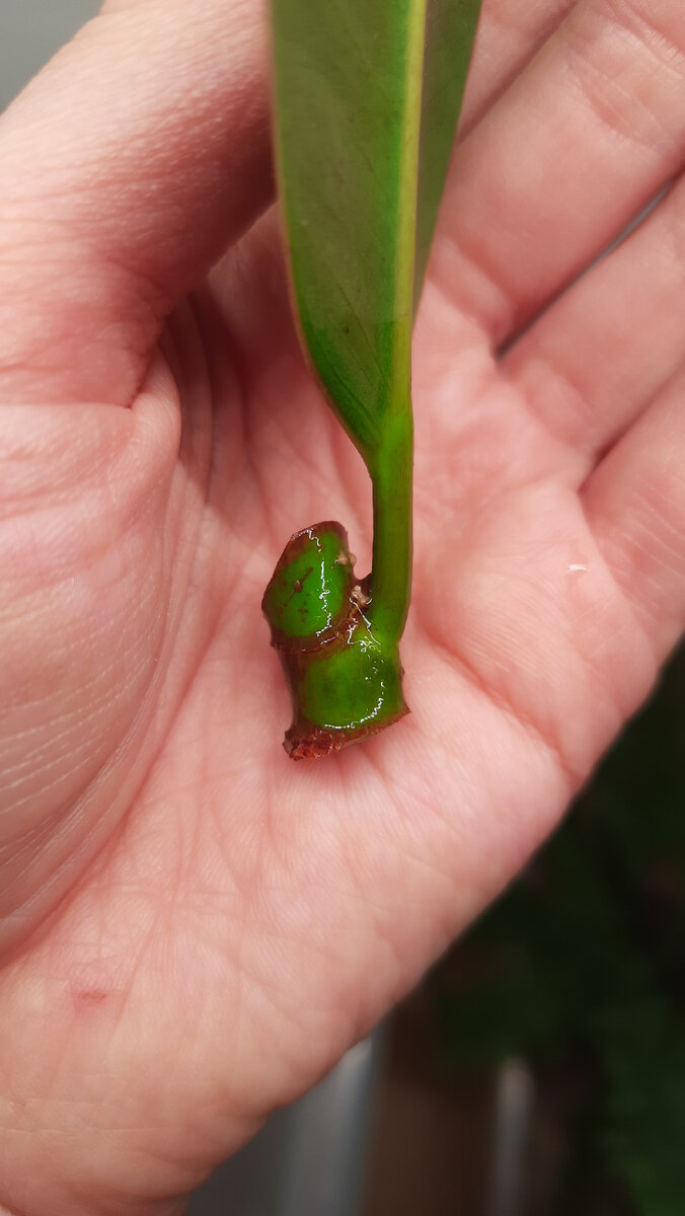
What's the range from the camera to the green stem segment at pixel (x=329, y=646)? I need it in centimeters.
Answer:
Around 16.5 centimetres
What's the range from the camera to the point at (x=530, y=359)? I need it in centimeters.
Answer:
Around 20.0 centimetres
What's the range from the camera to the point at (x=96, y=700)? I need it in centimeters.
Answer:
Around 16.2 centimetres
What's the range from the camera to the point at (x=230, y=930)? I need it in centimeters.
Answer:
Around 17.0 centimetres
What's the range from the camera to the point at (x=555, y=487)? I need it in centimeters.
Answer:
Around 19.4 centimetres
